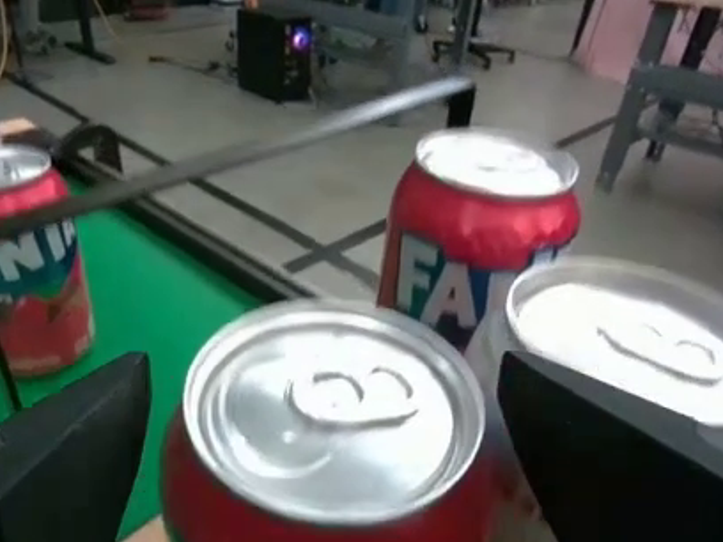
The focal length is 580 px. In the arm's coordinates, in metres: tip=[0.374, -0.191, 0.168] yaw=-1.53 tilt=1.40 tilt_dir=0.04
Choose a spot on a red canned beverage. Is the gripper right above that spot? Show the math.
Red canned beverage: at (330, 456)
Where the gripper would land: (340, 379)
Offset right in the image ≈ -0.004 m
Offset up in the image ≈ -0.023 m
Image right, in the arm's axes = (cos(yaw), sin(yaw)) = (cos(-1.53), sin(-1.53)) = (0.041, -0.999)
Image up, in the arm's axes = (-sin(yaw), cos(yaw)) = (0.999, 0.041)
Move = offset right * image right + offset up * image up = -0.004 * (0.041, -0.999) + (-0.023) * (0.999, 0.041) = (-0.023, 0.003) m
Target = tip + move = (0.374, -0.191) + (-0.023, 0.003) = (0.351, -0.188) m
Distance to move = sqrt((-0.023)^2 + 0.003^2) = 0.023 m
Lined up (within 0.02 m)? 0.023 >= 0.02, so no
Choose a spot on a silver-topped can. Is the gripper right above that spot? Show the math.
Silver-topped can: at (651, 367)
Where the gripper would land: (340, 379)
Offset right in the image ≈ 0.060 m
Offset up in the image ≈ 0.002 m
Image right, in the arm's axes = (cos(yaw), sin(yaw)) = (cos(-1.53), sin(-1.53)) = (0.041, -0.999)
Image up, in the arm's axes = (-sin(yaw), cos(yaw)) = (0.999, 0.041)
Move = offset right * image right + offset up * image up = 0.060 * (0.041, -0.999) + 0.002 * (0.999, 0.041) = (0.004, -0.060) m
Target = tip + move = (0.374, -0.191) + (0.004, -0.060) = (0.378, -0.251) m
Distance to move = sqrt(0.004^2 + (-0.060)^2) = 0.060 m
Lined up (within 0.02 m)? 0.060 >= 0.02, so no
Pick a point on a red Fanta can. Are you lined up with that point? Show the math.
Red Fanta can: at (474, 234)
Where the gripper would land: (340, 379)
Offset right in the image ≈ 0.048 m
Offset up in the image ≈ 0.079 m
Image right, in the arm's axes = (cos(yaw), sin(yaw)) = (cos(-1.53), sin(-1.53)) = (0.041, -0.999)
Image up, in the arm's axes = (-sin(yaw), cos(yaw)) = (0.999, 0.041)
Move = offset right * image right + offset up * image up = 0.048 * (0.041, -0.999) + 0.079 * (0.999, 0.041) = (0.081, -0.045) m
Target = tip + move = (0.374, -0.191) + (0.081, -0.045) = (0.455, -0.236) m
Distance to move = sqrt(0.081^2 + (-0.045)^2) = 0.093 m
Lined up (within 0.02 m)? 0.093 >= 0.02, so no
